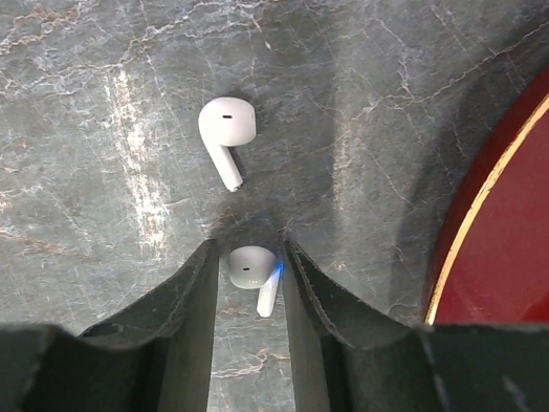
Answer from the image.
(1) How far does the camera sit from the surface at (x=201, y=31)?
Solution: 12.4 cm
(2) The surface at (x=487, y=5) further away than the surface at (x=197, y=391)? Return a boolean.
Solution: true
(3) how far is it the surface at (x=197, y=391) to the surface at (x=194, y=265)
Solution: 3.4 cm
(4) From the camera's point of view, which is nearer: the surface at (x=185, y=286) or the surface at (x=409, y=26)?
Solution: the surface at (x=185, y=286)
